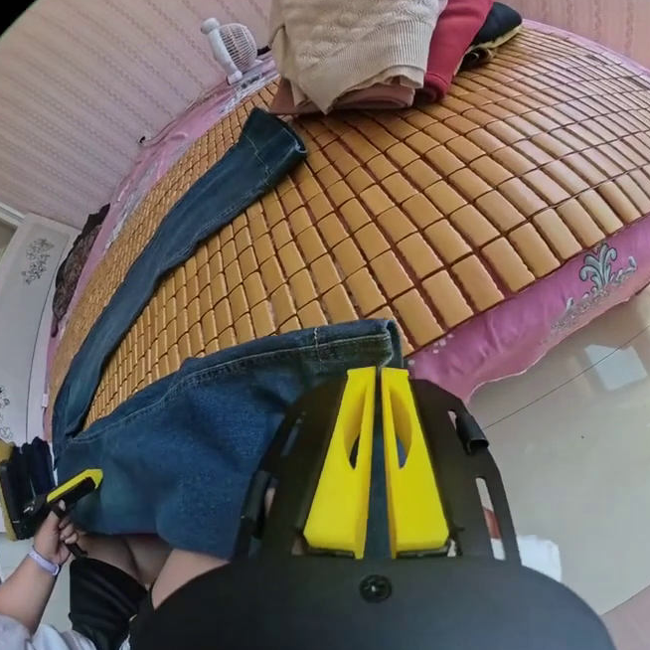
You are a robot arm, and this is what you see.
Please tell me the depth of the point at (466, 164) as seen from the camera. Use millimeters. 174
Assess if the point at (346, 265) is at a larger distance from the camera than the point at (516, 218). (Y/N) Y.
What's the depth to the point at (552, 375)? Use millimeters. 420
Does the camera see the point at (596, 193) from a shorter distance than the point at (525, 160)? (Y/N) Y.
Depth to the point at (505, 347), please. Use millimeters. 157
